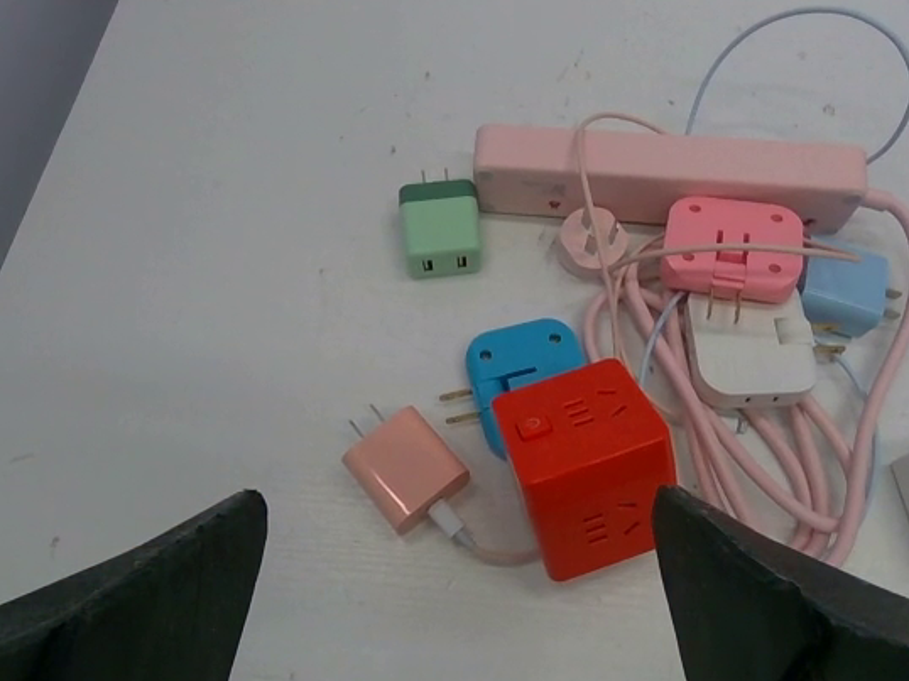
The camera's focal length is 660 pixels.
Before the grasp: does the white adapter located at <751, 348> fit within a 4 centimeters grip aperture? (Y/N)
N
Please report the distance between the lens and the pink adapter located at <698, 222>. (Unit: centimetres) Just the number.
32.6
